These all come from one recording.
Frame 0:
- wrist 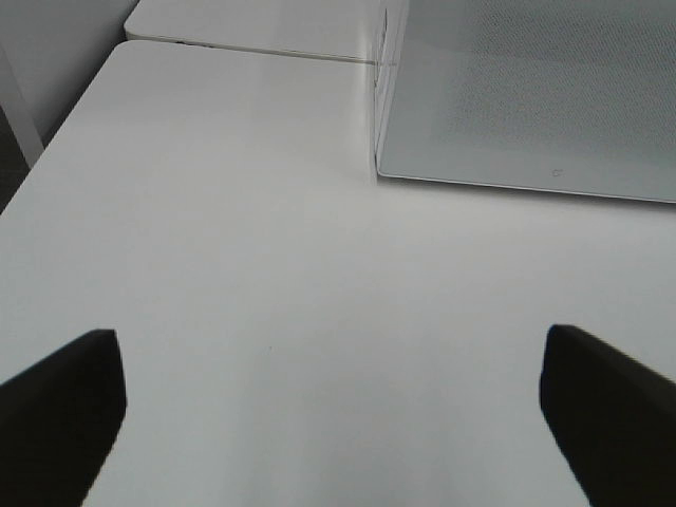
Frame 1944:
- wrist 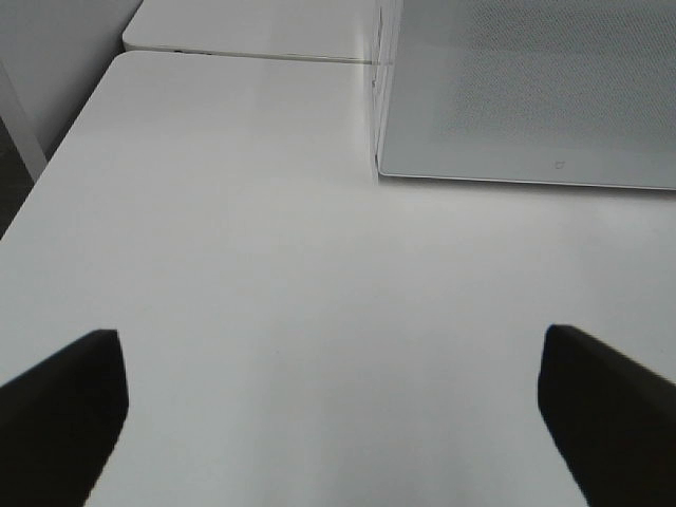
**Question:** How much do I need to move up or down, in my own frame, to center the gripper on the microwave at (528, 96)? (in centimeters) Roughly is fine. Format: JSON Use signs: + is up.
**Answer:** {"up_cm": 2}

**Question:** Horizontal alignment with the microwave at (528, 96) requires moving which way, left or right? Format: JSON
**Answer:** {"value": "right"}

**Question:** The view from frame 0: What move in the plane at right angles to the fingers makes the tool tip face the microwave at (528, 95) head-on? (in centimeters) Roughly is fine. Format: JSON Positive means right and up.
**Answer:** {"right_cm": 16, "up_cm": 2}

